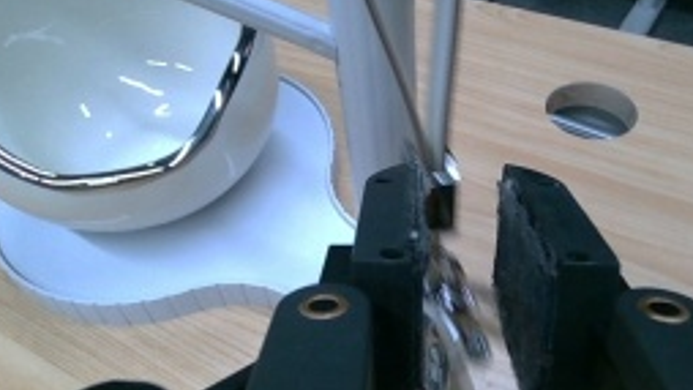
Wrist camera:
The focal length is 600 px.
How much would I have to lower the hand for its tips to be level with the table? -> Around 12.9 cm
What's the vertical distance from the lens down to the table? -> Around 21.6 cm
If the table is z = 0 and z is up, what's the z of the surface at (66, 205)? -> Around 5.8 cm
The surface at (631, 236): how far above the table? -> Around 0.0 cm
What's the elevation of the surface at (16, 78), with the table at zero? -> Around 7.1 cm
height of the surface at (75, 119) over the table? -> Around 4.6 cm
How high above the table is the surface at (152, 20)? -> Around 7.3 cm
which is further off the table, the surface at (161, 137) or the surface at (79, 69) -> The surface at (79, 69)
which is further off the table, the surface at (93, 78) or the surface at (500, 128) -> The surface at (93, 78)
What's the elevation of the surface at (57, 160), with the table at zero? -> Around 4.3 cm
